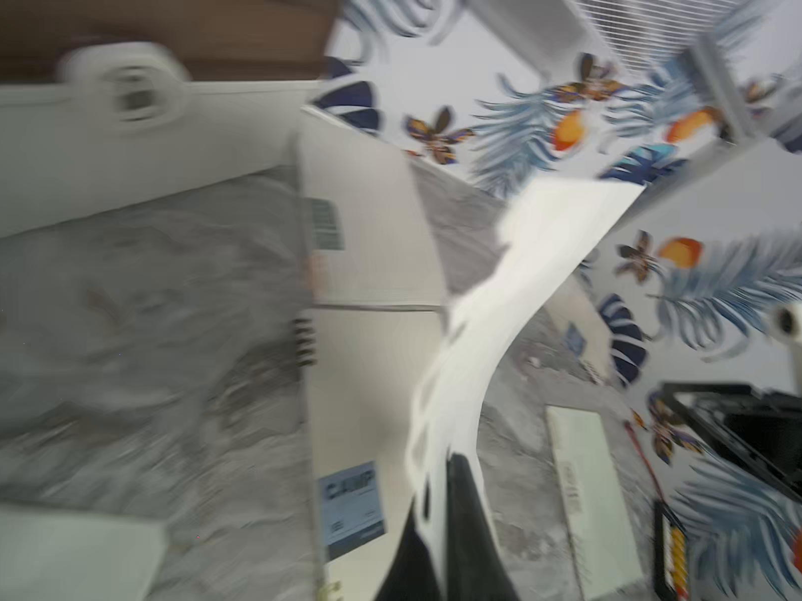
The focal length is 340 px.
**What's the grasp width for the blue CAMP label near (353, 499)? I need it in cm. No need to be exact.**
about 5cm

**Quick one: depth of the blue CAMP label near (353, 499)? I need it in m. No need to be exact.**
about 0.29m

